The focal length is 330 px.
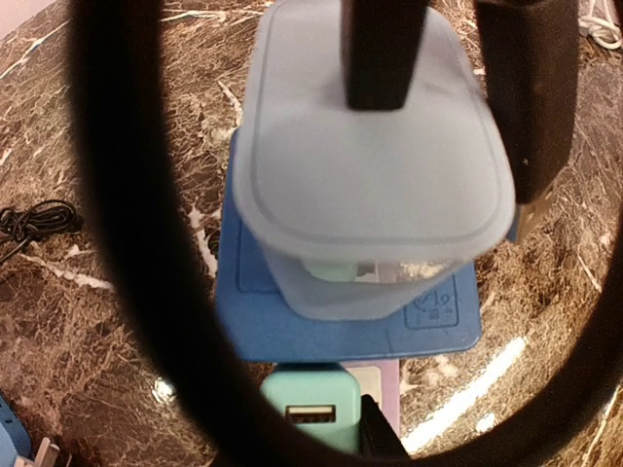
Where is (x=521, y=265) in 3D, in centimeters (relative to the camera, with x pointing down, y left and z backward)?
(1.8, -12.8, -16.7)

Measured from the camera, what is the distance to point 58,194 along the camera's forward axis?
174mm

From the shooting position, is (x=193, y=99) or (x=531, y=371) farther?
(x=193, y=99)

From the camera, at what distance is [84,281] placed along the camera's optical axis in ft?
0.517

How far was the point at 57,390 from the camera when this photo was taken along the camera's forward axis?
13.7 centimetres

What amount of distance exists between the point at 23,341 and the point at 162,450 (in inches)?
4.21

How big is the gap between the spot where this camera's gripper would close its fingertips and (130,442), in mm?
112

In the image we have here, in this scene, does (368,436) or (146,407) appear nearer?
(368,436)

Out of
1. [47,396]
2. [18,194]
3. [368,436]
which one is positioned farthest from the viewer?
[18,194]

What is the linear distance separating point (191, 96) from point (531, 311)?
0.248m

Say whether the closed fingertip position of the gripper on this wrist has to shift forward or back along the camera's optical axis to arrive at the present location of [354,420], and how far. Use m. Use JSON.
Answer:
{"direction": "back", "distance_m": 0.018}

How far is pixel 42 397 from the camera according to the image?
5.30 inches

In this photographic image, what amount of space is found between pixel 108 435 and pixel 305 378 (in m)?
0.135

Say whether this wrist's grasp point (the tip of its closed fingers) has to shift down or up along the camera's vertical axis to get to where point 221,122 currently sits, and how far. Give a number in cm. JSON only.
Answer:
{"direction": "up", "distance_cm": 12.2}

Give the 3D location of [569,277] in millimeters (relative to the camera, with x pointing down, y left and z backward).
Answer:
(27, -170, -165)

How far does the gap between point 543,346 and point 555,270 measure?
0.158ft

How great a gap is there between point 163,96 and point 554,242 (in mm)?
274

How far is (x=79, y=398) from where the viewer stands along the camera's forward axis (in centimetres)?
13.7

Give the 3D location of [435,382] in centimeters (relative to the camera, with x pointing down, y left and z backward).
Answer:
(7.4, -6.6, -14.7)

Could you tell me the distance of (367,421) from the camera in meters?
0.073

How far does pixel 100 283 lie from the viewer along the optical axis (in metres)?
0.158

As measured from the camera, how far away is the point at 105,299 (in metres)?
0.155

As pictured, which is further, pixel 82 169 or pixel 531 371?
pixel 82 169

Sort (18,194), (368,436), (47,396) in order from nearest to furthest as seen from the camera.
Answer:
(368,436) → (47,396) → (18,194)

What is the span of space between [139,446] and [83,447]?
0.038 meters

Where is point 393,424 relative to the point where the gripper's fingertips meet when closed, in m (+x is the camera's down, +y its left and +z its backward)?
(0.021, -0.033, -0.022)

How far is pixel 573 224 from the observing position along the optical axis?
17.7 cm
